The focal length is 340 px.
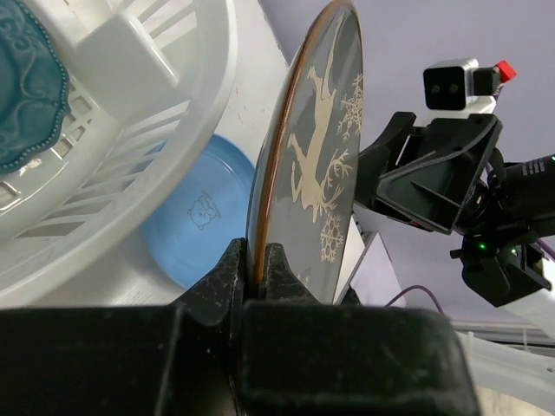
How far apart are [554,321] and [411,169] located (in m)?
0.271

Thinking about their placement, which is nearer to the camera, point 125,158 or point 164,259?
point 125,158

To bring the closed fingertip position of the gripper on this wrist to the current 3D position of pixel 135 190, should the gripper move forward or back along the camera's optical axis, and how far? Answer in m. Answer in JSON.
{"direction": "forward", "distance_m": 0.055}

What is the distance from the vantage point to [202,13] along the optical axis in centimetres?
29.4

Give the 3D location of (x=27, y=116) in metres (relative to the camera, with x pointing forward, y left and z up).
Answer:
(0.276, 0.200, 0.078)

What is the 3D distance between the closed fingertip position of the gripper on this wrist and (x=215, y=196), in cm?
30.5

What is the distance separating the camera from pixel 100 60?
0.310m

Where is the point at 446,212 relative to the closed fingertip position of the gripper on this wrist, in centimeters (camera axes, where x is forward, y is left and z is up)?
(11.6, -14.3, 1.6)

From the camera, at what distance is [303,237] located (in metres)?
0.190

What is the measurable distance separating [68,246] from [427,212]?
24.3 cm

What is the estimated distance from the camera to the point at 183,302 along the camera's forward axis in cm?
8.2

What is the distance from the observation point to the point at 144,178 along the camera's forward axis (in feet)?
0.698

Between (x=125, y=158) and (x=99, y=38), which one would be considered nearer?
(x=99, y=38)

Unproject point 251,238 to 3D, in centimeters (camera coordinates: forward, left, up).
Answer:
(11.7, 0.7, -0.9)

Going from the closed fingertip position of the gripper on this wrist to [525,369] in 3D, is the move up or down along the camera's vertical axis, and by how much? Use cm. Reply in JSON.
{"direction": "down", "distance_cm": 19.0}

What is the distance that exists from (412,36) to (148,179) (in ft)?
1.788

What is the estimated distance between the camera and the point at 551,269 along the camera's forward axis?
36.0cm

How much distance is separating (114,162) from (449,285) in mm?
769

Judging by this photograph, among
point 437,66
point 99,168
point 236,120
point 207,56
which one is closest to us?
point 207,56

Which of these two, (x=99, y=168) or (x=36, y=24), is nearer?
(x=36, y=24)

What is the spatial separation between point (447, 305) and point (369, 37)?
0.639 metres

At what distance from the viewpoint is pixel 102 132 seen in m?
0.342

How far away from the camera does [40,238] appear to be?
0.963ft

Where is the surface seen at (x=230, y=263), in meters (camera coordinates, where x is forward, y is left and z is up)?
(0.112, 0.013, -0.017)

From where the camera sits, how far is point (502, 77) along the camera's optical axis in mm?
299

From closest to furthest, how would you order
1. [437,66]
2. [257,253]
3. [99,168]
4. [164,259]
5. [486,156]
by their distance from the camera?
[257,253]
[486,156]
[437,66]
[99,168]
[164,259]
